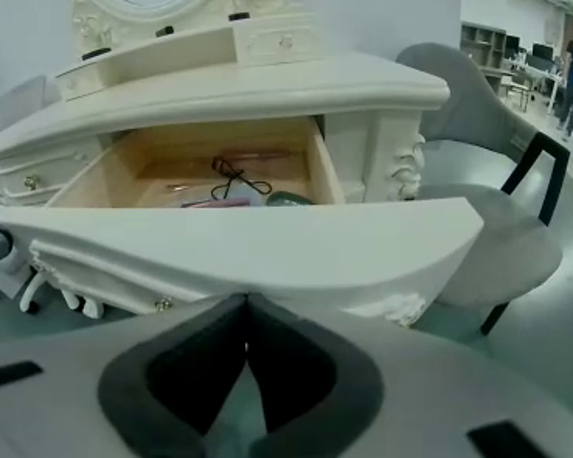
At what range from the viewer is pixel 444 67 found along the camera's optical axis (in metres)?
0.50

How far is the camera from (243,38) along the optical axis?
0.32 meters

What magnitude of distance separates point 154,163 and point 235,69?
23.6 centimetres

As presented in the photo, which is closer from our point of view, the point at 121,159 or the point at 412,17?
the point at 121,159

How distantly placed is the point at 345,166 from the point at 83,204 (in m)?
0.36

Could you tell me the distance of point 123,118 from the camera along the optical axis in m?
0.23

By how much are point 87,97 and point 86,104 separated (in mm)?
163

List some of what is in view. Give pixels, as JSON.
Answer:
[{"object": "panel", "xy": [250, 239]}, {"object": "grey chair", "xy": [499, 216]}]

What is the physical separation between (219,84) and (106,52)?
1.647ft

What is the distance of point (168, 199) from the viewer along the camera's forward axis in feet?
1.02

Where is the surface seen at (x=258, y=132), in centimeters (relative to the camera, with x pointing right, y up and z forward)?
(-4.2, 15.3, 35.0)

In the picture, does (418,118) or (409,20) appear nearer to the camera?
(418,118)

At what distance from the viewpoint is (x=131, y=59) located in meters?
0.42

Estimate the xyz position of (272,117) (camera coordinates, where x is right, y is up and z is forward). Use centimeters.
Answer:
(-1.3, 11.9, 23.3)

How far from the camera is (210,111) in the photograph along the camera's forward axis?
0.23m

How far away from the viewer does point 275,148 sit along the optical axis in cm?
37.2

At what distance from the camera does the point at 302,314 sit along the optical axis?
0.10 metres

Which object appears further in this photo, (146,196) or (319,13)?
(319,13)
